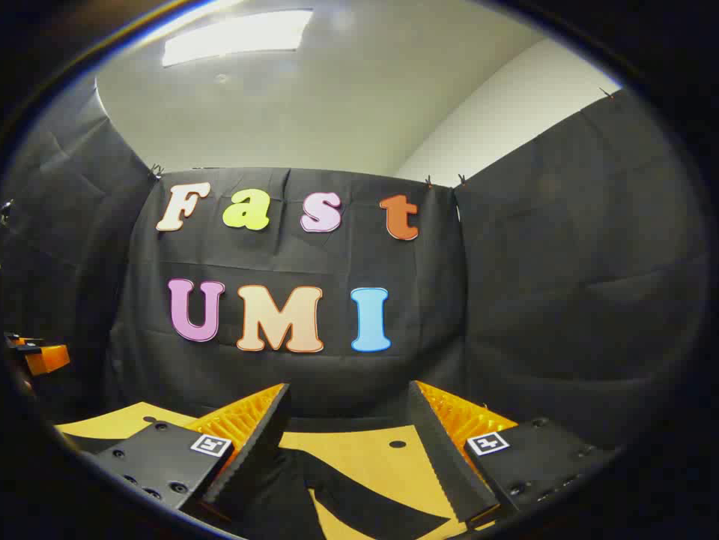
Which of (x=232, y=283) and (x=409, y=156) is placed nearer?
(x=232, y=283)

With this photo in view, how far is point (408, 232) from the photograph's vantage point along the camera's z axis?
3.942 feet

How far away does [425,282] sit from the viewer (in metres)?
1.108

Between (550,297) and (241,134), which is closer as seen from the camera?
(550,297)

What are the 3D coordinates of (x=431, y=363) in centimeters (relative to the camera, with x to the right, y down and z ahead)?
(32.5, 46.0, 99.3)

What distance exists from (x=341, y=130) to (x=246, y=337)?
8.000ft

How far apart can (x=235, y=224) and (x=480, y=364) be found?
134.6cm

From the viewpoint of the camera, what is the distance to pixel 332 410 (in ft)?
2.823

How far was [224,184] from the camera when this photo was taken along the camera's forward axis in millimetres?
1122

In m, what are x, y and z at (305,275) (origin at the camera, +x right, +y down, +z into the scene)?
(-0.231, 0.024, 1.041)

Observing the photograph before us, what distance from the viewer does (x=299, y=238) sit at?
1104 mm

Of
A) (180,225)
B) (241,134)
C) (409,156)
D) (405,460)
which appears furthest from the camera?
(409,156)

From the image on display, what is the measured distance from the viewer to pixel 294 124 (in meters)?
2.028

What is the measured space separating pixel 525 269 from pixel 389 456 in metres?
0.917

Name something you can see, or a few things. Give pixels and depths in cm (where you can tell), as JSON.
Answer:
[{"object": "black sleeve", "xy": [359, 495]}, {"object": "yellow table", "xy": [366, 450], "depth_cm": 56.9}]

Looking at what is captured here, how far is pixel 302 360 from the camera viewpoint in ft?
2.986

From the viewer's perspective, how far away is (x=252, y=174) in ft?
3.870

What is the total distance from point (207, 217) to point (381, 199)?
90.0cm
